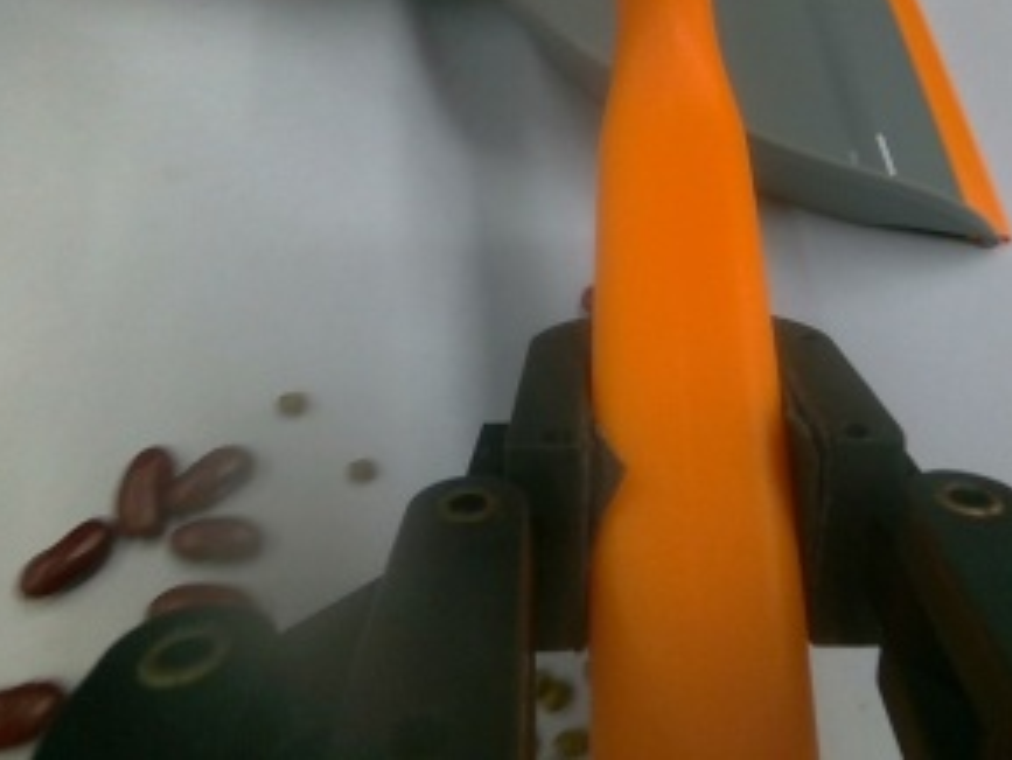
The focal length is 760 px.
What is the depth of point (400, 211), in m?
0.172
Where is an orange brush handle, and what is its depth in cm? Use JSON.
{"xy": [698, 649], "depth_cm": 7.1}
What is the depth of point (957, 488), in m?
0.070
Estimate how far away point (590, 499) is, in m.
0.078
